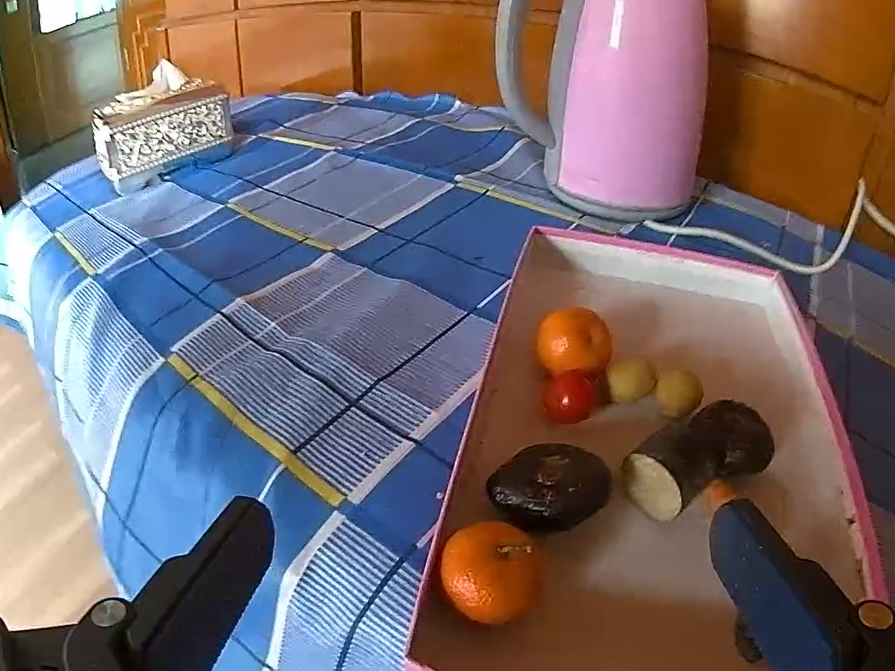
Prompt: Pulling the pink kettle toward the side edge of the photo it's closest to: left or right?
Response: right

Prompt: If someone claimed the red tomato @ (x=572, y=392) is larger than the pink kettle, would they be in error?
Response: yes

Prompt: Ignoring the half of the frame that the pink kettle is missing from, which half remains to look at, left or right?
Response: right

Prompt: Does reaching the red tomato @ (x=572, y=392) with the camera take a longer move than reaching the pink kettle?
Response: no

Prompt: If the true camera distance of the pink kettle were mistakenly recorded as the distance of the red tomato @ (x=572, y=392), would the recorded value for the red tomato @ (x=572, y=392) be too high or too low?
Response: too high

